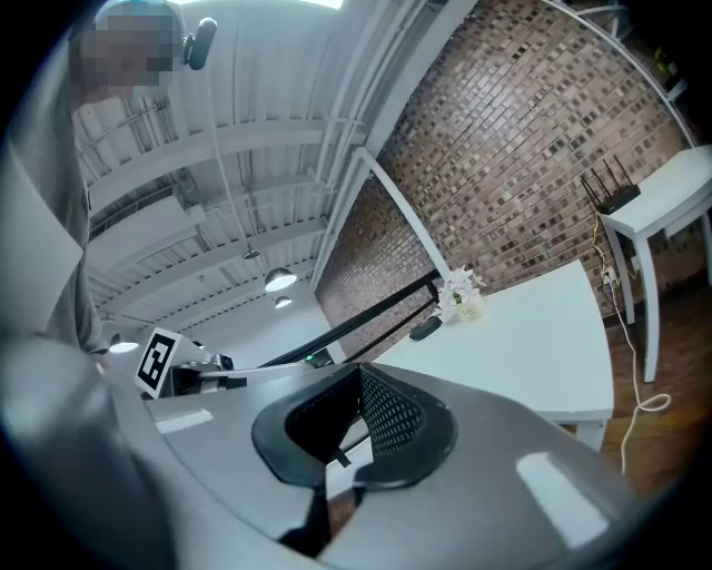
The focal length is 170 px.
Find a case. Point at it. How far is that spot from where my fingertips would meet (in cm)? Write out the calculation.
Where the fingertips would meet: pixel (347, 359), depth ≈ 10.7 cm
Case: pixel (425, 327), depth ≈ 69.0 cm
Ahead = object depth − fingertip depth = 69.0 − 10.7 = 58.3 cm
Right of the fingertips ≈ 30.1 cm
Down from the fingertips ≈ 15.4 cm
Straight-line distance = √(ahead² + right² + down²) = √(58.3² + 30.1² + 15.4²) = 67.4 cm
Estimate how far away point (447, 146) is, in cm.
103.2
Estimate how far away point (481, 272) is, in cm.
123.5
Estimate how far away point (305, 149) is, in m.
1.70
